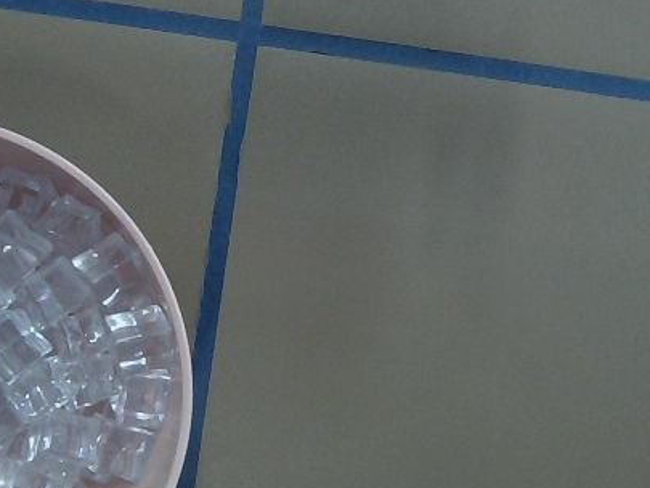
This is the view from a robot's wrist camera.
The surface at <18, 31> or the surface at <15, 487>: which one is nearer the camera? The surface at <15, 487> is closest.
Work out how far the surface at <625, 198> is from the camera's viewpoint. Around 38.0 cm.
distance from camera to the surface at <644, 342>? Depth: 38.1 cm.
